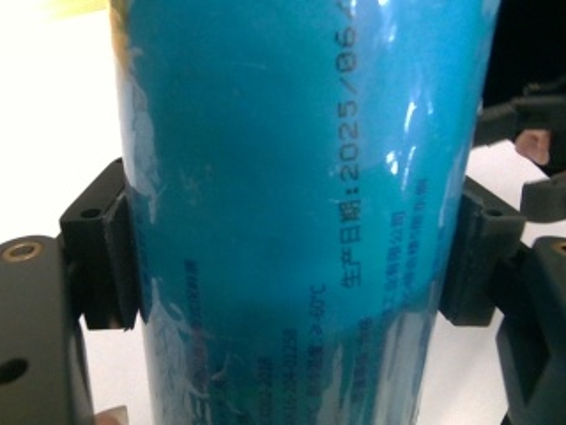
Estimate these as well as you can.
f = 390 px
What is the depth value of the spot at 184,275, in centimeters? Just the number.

6.9

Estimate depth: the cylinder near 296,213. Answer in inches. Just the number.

2.4

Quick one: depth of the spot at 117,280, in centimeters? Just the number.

8.0

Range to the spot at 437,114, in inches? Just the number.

2.5

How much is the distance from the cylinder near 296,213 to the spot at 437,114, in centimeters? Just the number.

2.8

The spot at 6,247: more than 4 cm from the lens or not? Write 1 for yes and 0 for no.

1

